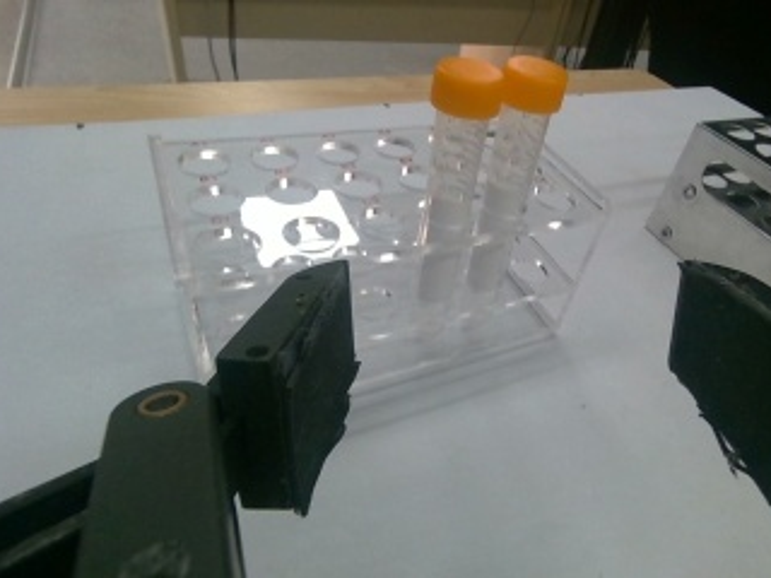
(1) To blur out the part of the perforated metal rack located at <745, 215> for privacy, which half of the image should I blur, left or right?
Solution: right
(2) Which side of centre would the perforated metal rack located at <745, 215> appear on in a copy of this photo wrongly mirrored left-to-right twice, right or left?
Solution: right
